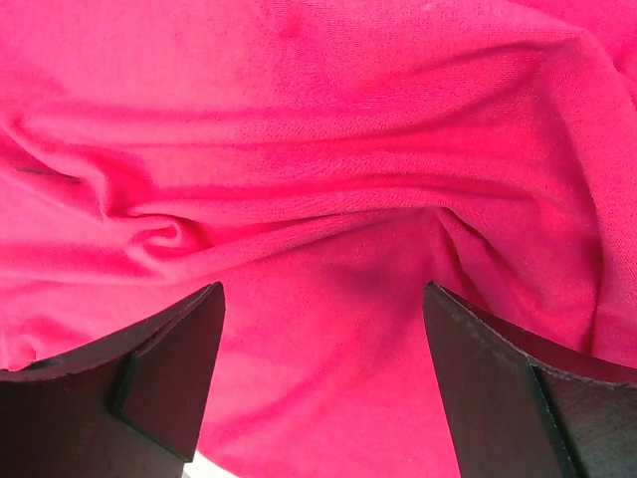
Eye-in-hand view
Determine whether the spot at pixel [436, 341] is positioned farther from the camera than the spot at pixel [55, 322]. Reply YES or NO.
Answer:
NO
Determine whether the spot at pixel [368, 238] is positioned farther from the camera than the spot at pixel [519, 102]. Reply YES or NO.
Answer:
YES
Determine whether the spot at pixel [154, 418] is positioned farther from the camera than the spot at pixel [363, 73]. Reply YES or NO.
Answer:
NO
